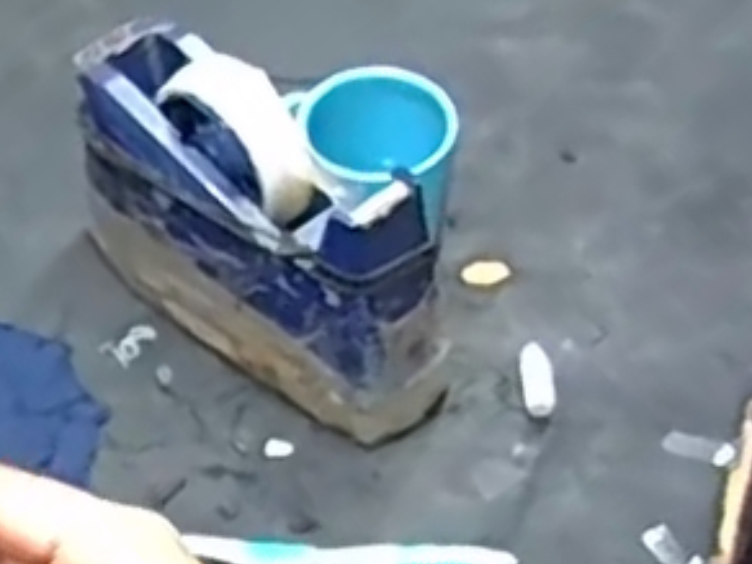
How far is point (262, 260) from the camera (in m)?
0.630
